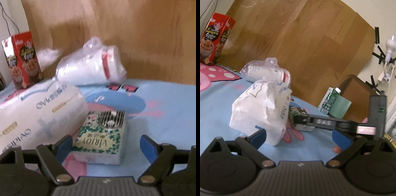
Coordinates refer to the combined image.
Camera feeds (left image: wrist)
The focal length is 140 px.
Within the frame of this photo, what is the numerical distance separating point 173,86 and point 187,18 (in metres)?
0.166

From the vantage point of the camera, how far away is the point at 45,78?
1.602 feet

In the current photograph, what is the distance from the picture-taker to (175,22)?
25.5 cm

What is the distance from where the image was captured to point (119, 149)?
5.41 inches

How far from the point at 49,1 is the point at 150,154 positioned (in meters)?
0.535

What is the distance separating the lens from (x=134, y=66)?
1.209ft

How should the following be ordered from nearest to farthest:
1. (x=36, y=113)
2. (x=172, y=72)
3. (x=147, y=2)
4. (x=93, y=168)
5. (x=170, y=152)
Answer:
(x=170, y=152) < (x=93, y=168) < (x=36, y=113) < (x=147, y=2) < (x=172, y=72)

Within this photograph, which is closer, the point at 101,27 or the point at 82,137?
the point at 82,137

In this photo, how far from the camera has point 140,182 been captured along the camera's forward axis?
0.053 m

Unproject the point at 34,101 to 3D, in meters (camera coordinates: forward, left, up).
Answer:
(0.176, 0.086, -0.003)

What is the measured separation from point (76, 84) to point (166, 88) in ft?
0.665

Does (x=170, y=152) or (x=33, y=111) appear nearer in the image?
(x=170, y=152)

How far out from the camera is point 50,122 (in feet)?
0.532

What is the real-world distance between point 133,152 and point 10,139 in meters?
0.144

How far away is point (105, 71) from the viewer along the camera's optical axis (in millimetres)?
292

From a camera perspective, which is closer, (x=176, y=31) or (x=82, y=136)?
(x=82, y=136)

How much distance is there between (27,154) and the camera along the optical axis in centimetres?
7.8

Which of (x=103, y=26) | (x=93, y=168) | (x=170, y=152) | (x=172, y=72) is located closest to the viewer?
(x=170, y=152)

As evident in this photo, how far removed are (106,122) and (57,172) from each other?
0.118 m

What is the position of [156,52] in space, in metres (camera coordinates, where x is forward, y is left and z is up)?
(0.320, -0.143, 0.114)

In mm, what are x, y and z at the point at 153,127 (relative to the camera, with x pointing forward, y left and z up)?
(178, -75, -40)

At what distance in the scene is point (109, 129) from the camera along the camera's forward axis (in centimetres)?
16.3

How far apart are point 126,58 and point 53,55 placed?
11.40 inches
